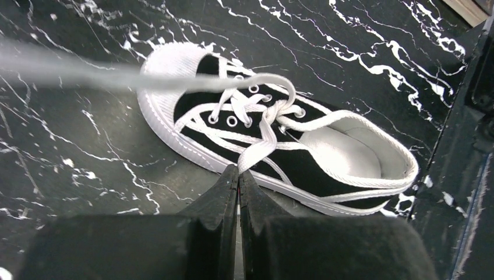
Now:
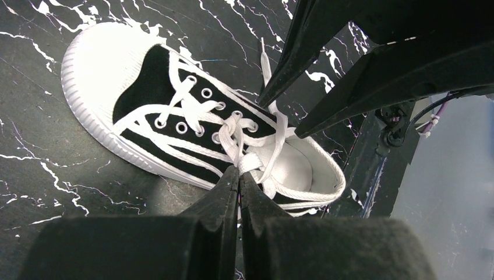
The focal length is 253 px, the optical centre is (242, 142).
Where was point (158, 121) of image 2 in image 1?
[211, 117]
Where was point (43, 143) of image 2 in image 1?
[125, 147]
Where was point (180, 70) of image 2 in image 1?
[228, 72]
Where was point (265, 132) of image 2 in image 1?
[313, 116]
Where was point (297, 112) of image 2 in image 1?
[359, 108]
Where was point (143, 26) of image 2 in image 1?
[199, 46]
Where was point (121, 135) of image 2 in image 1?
[181, 132]
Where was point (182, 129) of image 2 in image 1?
[232, 122]
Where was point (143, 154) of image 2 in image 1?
[200, 149]
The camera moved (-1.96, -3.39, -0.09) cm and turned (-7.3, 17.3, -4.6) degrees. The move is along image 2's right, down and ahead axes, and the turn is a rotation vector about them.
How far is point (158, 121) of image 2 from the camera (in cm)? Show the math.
In image 1: (211, 117)
Lens distortion: small
With the camera's turn undone = (211, 117) rotated by (7.3, -17.3, 4.6) degrees = (130, 74)
Shift in y = 74 - 121 = -47 px
Pixels from centre = 74 - 142 = -68 px
Depth = (focal length * move down - pixels from centre * move ahead) / shift = (253 * (-3.39) - (-68) * (-0.09)) / (-47) = (-857.67 - 6.12) / (-47) = -863.79 / (-47) = 18.4 cm
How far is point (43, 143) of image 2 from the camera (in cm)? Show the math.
In image 1: (125, 147)
Lens distortion: small
With the camera's turn undone = (125, 147) rotated by (7.3, -17.3, 4.6) degrees = (13, 97)
Shift in y = 97 - 143 = -46 px
Pixels from centre = 97 - 142 = -45 px
Depth = (focal length * move down - pixels from centre * move ahead) / shift = (253 * (-3.39) - (-45) * (-0.09)) / (-46) = (-857.67 - 4.05) / (-46) = -861.72 / (-46) = 18.7 cm
